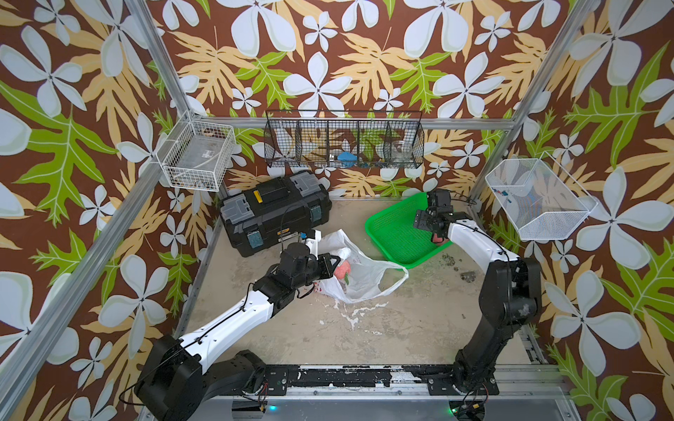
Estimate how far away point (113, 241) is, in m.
0.596
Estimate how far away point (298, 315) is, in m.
0.891
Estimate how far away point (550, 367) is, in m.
0.808
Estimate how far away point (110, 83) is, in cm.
61.9
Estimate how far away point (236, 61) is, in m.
0.801
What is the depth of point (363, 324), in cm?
86.6
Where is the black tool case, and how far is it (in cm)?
(255, 220), 92.0 cm
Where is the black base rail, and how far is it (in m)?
(436, 380), 0.755 m
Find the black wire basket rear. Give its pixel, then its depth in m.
(316, 139), 0.995 m
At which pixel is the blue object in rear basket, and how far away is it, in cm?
(347, 159), 96.1 cm
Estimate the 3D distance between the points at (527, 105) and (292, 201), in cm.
89.5
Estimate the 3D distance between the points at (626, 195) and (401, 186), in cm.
73.2
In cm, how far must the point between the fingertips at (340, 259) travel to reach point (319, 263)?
10.3
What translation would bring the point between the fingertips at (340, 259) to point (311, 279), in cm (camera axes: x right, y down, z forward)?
-7.8, 3.9, -10.9
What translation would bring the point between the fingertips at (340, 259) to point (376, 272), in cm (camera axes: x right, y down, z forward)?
12.7, 6.0, 9.9
